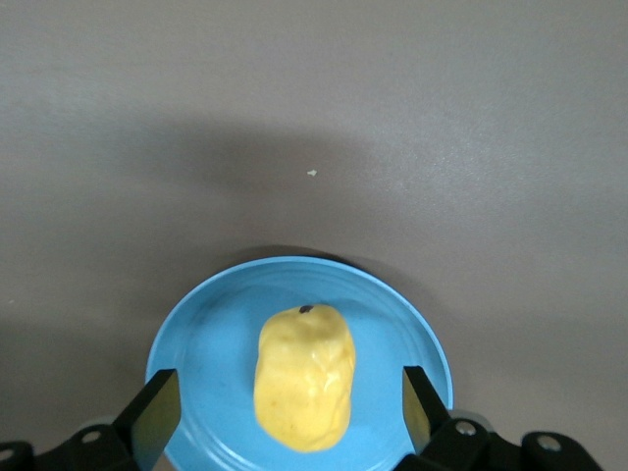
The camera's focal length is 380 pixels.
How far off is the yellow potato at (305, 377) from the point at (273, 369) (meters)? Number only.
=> 0.019
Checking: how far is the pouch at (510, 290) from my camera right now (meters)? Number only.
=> pouch not found
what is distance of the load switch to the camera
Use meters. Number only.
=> not in view
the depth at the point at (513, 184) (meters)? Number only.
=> 0.235
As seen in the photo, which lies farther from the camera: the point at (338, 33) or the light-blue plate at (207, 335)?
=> light-blue plate at (207, 335)
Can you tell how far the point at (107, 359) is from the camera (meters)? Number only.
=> 0.279
